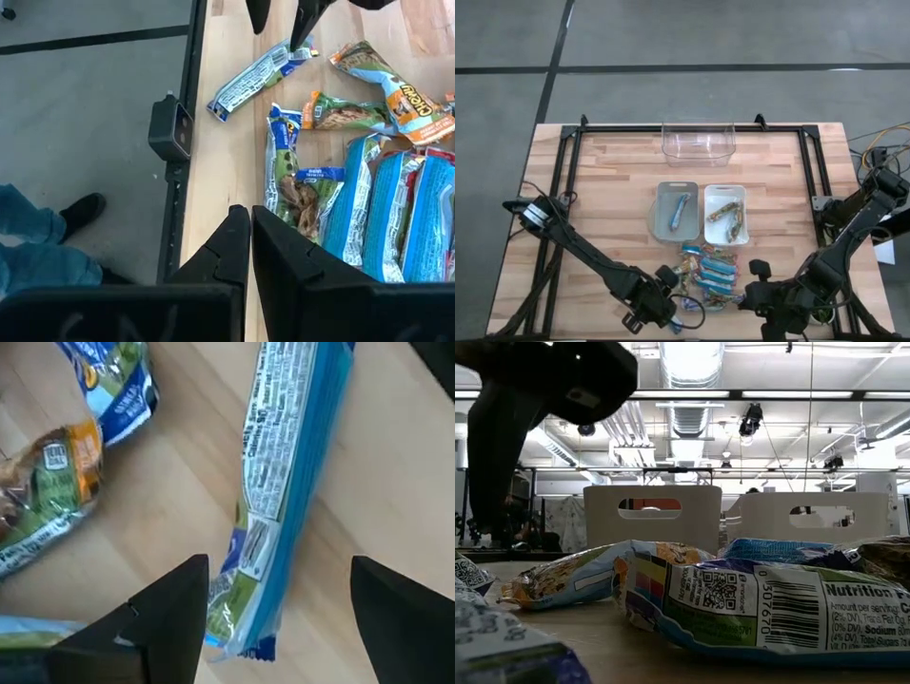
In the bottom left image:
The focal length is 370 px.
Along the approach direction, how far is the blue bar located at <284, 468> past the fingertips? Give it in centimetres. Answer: 2.1
